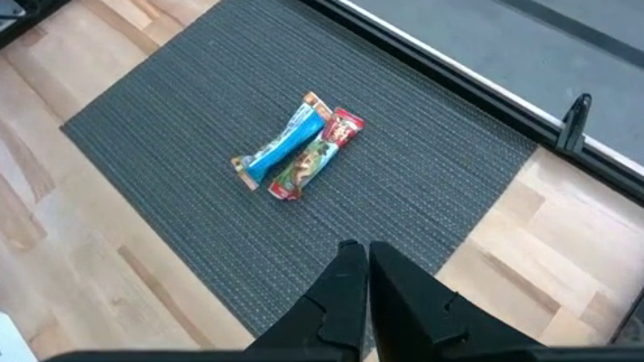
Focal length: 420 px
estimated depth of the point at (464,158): 47 cm
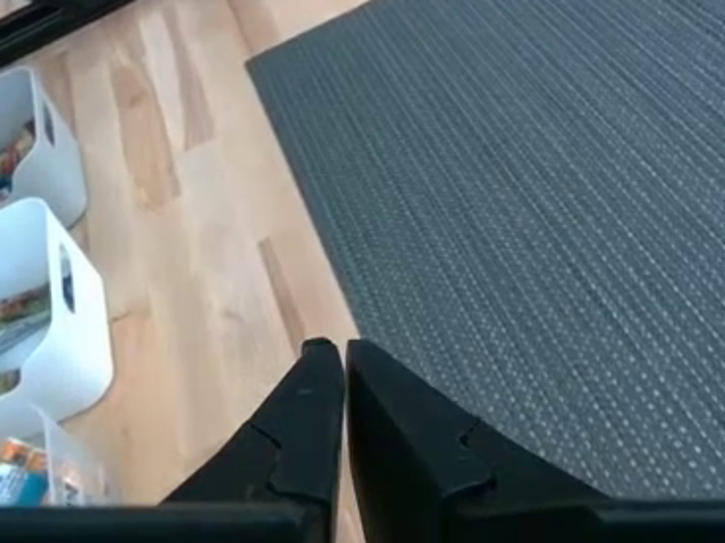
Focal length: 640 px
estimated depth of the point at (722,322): 36 cm
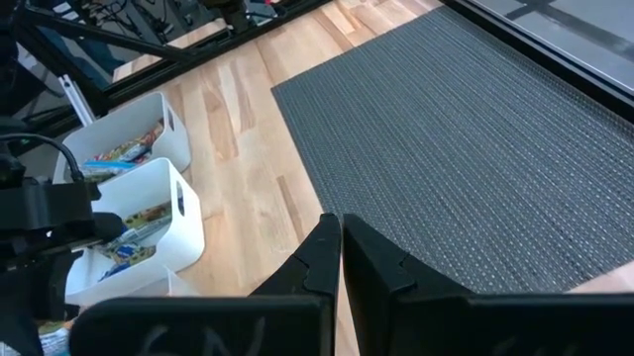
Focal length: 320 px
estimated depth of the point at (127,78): 75 cm
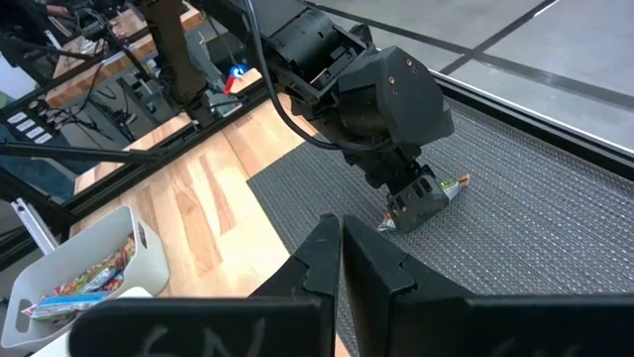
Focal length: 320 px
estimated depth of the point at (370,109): 25 cm
